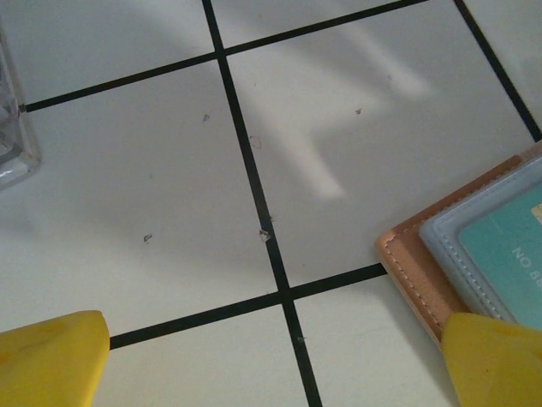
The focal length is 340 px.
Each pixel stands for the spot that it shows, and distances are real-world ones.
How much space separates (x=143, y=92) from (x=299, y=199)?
7.8 centimetres

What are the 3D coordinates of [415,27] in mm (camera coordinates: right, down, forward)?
(58, -71, 136)

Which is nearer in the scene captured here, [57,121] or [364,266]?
[364,266]

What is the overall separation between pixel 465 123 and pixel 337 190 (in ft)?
0.173

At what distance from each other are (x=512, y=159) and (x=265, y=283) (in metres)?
0.094

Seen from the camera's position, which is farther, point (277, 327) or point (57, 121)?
point (57, 121)

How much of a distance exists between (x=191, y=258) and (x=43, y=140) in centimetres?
8.0

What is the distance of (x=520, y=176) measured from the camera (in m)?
0.106

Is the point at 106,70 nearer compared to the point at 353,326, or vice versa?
the point at 353,326

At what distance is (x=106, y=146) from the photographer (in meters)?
0.131

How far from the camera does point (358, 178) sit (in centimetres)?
11.9

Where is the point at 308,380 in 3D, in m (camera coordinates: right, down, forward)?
(0.011, 0.053, 0.101)

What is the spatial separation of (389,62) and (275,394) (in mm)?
125

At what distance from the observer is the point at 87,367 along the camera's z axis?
85 mm

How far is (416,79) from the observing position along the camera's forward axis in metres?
0.129

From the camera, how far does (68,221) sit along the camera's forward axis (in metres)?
0.123

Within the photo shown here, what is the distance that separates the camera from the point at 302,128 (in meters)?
0.126

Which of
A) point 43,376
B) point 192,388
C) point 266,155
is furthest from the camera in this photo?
point 266,155

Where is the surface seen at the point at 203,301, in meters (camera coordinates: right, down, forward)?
(-0.022, 0.032, 0.110)

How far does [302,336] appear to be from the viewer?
0.105m

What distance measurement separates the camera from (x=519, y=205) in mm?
103

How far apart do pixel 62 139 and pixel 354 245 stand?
120mm

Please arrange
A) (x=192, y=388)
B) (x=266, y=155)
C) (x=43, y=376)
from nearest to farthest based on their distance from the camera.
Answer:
(x=43, y=376)
(x=192, y=388)
(x=266, y=155)
